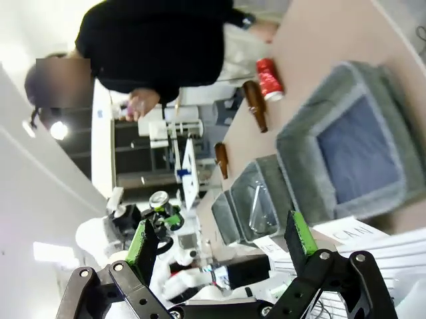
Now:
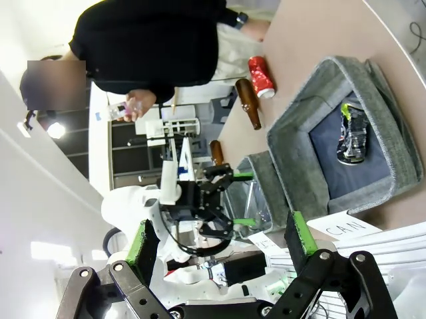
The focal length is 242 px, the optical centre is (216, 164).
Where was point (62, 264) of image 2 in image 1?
[64, 266]
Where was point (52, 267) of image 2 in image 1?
[55, 269]
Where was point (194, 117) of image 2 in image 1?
[197, 119]
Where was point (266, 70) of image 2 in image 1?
[274, 72]
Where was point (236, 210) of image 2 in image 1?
[241, 213]
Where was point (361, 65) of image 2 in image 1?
[373, 70]
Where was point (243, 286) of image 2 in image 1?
[246, 289]
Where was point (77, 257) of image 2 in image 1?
[79, 258]
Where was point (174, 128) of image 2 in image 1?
[177, 129]
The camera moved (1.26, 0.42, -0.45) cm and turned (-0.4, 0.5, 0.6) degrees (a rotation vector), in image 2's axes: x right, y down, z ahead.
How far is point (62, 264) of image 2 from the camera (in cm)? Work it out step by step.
In image 1: (64, 266)
Lens distortion: too large to triangulate
Depth ≈ 235.0 cm
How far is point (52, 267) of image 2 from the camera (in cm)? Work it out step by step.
In image 1: (55, 269)
Lens distortion: too large to triangulate
Depth ≈ 211.1 cm
